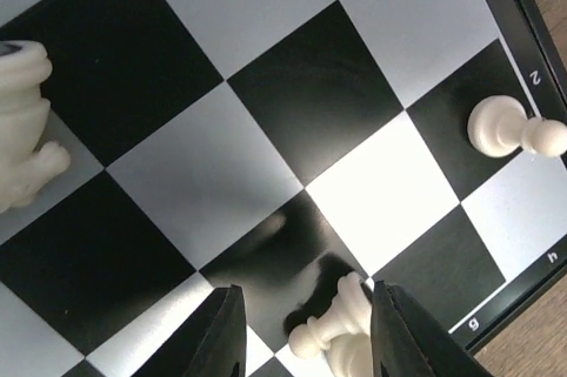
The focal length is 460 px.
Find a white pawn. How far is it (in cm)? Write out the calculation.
Pixel: (499, 128)
Edge pixels: (468, 126), (566, 126)
Size in the image = 566 - 468 = 98 px
Real size ~ 2.3 cm
Depth = focal length * real size / size in the image = 460 * 2.3 / 98 = 10.8 cm
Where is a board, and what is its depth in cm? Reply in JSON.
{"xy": [277, 35], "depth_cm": 10.2}
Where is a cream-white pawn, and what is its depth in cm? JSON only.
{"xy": [351, 352], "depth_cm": 11.4}
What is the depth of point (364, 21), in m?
0.107
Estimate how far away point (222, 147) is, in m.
0.103
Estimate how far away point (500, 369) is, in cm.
16.5
